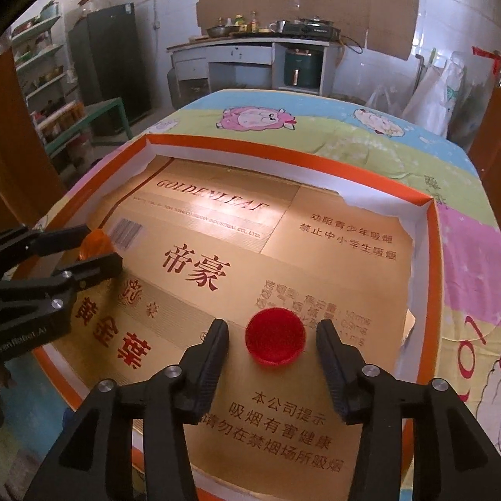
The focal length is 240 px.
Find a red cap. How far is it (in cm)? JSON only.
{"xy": [274, 336], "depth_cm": 11.5}
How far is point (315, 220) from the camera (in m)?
0.174
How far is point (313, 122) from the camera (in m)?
0.293
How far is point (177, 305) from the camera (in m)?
0.135
